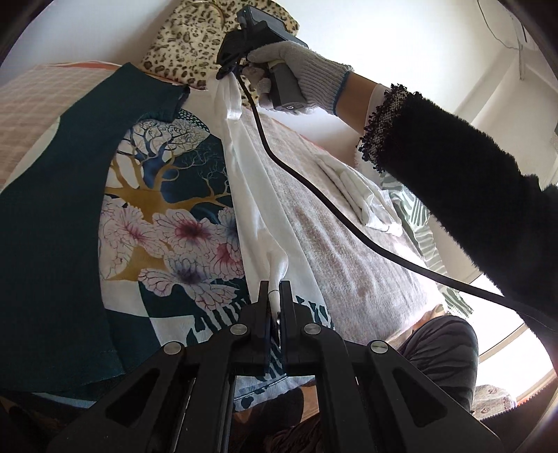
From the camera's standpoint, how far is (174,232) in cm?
14.3

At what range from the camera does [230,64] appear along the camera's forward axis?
0.264 metres

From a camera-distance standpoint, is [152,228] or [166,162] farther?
[166,162]

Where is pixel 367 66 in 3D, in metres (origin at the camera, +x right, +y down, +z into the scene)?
(0.365, -0.651, 0.601)

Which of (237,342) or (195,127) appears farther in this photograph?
(195,127)

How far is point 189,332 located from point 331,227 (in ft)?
0.774

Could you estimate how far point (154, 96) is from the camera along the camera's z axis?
26.4 centimetres

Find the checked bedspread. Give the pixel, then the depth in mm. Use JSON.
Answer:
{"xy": [349, 244], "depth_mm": 298}

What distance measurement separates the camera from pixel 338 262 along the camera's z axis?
0.242m

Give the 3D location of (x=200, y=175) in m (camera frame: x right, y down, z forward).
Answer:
(-0.076, -0.056, 0.204)

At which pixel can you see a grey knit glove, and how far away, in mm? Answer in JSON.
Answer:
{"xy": [307, 75], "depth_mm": 191}

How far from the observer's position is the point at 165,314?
10.3 cm

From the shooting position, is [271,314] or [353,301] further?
[353,301]

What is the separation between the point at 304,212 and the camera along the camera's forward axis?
0.891 feet

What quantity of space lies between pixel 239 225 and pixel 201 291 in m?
0.055

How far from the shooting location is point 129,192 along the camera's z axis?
0.138 m

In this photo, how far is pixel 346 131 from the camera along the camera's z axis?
2.733ft

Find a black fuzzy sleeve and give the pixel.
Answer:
(464, 181)

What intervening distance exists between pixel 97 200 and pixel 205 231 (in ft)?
0.293

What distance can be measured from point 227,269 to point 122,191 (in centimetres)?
10.3
